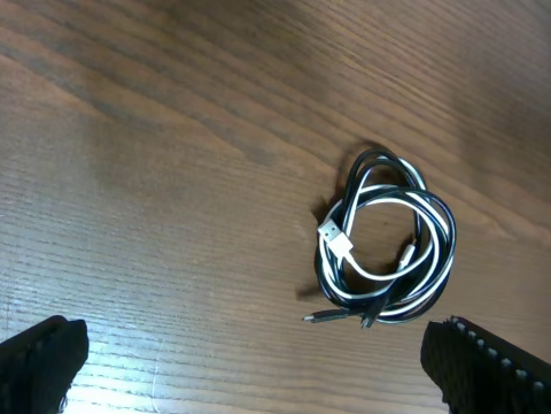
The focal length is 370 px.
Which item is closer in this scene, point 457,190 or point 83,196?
point 83,196

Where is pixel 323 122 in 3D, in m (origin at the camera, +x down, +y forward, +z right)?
(-0.060, 0.268, 0.034)

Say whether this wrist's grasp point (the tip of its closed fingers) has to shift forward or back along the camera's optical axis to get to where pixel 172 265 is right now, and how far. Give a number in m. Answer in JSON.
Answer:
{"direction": "forward", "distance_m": 0.140}

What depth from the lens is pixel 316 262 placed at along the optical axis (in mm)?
276

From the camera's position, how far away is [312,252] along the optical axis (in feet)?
0.907

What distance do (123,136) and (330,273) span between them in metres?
0.165

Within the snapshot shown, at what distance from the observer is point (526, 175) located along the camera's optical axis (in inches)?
14.39

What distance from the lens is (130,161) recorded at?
0.713ft

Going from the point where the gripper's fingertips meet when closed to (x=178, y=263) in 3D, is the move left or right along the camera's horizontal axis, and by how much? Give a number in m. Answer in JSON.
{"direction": "left", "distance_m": 0.057}

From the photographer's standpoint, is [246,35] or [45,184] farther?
[246,35]

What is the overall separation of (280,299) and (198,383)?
80 mm

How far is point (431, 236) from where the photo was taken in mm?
298

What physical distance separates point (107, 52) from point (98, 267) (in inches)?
4.89

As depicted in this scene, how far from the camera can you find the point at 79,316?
215mm

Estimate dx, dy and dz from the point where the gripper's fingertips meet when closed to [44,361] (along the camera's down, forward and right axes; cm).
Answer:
(-0.1, -1.7, -4.5)

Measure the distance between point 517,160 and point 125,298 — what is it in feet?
1.180

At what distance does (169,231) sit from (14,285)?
3.53 inches

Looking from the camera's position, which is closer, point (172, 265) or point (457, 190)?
point (172, 265)

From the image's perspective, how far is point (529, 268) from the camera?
38.4 centimetres

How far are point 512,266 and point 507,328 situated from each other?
0.064 m

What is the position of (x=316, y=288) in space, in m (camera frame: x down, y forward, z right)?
(0.061, 0.281, 0.030)

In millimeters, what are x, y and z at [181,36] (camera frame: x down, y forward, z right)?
(-103, 221, -56)

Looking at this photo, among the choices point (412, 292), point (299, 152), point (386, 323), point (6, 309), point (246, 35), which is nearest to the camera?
point (6, 309)

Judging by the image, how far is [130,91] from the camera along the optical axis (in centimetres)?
21.3

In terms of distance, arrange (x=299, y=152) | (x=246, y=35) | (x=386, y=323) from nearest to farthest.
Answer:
1. (x=246, y=35)
2. (x=299, y=152)
3. (x=386, y=323)

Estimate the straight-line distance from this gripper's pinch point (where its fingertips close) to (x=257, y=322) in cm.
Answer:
17.6

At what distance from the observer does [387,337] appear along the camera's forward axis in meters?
0.316
